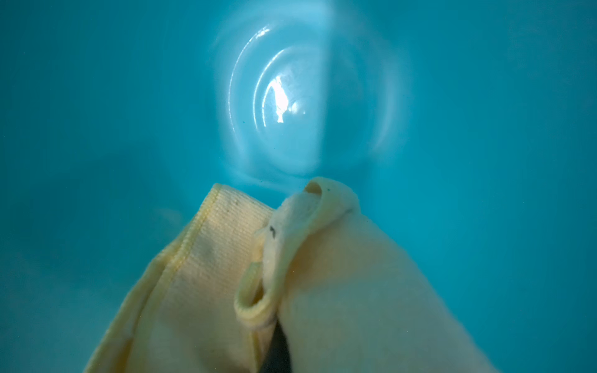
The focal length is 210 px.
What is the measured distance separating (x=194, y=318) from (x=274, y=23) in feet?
0.58

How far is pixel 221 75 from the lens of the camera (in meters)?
0.15

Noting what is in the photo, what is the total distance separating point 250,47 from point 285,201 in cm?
12.1

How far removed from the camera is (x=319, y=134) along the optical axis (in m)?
0.18

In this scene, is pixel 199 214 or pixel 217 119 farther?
pixel 217 119

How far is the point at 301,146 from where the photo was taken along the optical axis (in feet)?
0.61

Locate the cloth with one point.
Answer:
(323, 275)

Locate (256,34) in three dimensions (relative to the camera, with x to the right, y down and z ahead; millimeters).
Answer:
(-31, -102, 150)

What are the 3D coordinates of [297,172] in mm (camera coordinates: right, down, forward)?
(-2, -11, 187)

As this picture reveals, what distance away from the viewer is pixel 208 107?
0.15m

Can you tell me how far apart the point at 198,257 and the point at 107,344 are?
0.138 ft

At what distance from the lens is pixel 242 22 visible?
14.5 centimetres

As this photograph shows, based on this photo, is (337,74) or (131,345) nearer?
(131,345)

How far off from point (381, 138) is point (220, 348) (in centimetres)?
15.5

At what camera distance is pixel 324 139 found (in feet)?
0.60

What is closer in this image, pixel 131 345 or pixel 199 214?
pixel 131 345

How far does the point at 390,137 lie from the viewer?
0.513 feet

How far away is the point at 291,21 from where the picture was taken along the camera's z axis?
0.15m
